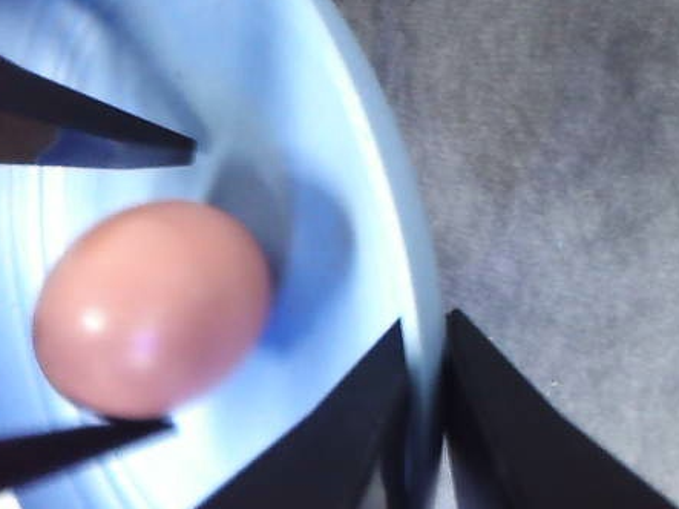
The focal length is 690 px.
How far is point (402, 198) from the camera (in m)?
0.10
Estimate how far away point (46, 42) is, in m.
0.20
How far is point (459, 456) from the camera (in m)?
0.10
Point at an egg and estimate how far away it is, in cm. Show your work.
Position in the image: (152, 304)
Endpoints: (95, 226), (205, 390)
Size in pixels = √((205 - 95)² + (390 - 226)²) = 197 px
Real size ≈ 4.4 cm
Distance from the camera = focal length · real size / size in pixels = 690 · 4.4 / 197 = 15.4 cm
